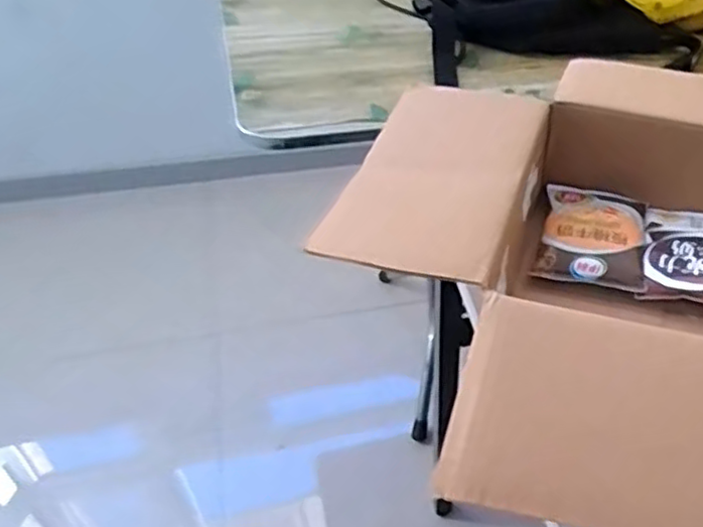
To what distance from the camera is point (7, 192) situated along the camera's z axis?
2.172 meters

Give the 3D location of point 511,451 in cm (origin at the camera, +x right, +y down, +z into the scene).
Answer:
(9.3, 10.7, 37.5)

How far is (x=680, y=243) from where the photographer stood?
58.0 cm

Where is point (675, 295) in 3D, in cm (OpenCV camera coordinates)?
(28.1, 2.7, 54.9)

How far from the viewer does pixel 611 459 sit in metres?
0.363

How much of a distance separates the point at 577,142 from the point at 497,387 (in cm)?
33.6

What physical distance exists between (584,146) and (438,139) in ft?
0.520

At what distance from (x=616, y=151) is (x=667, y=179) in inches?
2.32

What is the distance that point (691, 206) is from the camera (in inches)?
25.01

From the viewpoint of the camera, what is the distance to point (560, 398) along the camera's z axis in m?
0.389

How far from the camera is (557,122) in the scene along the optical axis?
628mm

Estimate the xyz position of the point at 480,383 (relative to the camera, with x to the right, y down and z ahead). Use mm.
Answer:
(79, 71, 397)

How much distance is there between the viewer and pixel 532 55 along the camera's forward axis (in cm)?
96.3

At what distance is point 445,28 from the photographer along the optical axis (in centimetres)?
92.7

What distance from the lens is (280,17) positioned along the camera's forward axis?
1.094m
